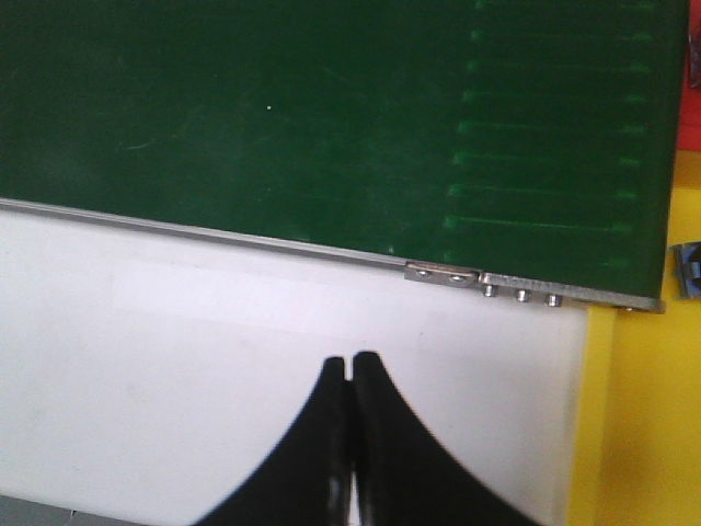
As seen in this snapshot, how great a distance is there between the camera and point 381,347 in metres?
0.308

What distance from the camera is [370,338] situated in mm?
309

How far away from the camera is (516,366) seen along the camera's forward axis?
0.984 feet

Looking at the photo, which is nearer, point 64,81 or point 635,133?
point 635,133

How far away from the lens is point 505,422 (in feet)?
0.972

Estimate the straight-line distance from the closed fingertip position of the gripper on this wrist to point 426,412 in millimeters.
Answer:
198

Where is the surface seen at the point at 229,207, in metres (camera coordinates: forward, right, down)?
(0.251, -0.055, -0.020)

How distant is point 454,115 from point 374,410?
188 millimetres

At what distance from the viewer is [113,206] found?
25.5cm

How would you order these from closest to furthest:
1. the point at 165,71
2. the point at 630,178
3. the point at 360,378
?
the point at 360,378
the point at 630,178
the point at 165,71

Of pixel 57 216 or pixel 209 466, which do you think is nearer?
pixel 209 466

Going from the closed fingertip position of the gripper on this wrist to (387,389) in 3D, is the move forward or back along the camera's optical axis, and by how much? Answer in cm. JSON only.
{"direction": "back", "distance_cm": 2.1}

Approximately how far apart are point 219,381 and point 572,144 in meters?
0.224

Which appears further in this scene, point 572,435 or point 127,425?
point 127,425

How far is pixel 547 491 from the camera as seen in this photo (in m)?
0.289

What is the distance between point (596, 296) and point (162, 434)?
242 millimetres

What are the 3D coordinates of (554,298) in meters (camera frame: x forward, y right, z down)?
(0.245, 0.094, 0.022)

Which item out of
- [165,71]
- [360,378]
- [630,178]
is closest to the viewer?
[360,378]

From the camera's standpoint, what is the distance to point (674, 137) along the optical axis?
0.799 ft

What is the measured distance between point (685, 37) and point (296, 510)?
0.278m

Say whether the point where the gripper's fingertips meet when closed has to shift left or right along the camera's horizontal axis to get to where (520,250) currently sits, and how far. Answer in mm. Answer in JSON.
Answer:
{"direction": "right", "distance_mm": 74}

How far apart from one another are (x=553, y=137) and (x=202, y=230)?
6.57 inches

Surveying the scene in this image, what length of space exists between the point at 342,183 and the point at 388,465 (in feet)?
0.608

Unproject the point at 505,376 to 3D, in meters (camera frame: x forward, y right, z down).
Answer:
(0.300, 0.088, 0.070)

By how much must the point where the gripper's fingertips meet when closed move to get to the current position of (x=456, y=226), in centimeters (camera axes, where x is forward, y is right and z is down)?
(12.6, 4.6, -4.3)

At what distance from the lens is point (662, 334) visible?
0.965ft

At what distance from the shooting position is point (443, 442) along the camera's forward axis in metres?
0.298
